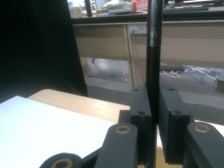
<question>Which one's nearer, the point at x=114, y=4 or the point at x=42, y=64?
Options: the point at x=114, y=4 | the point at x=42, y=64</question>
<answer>the point at x=42, y=64</answer>
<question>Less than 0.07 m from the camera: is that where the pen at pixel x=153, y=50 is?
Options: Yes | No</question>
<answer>No</answer>
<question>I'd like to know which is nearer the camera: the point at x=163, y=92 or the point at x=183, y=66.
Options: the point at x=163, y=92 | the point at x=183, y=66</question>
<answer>the point at x=163, y=92</answer>
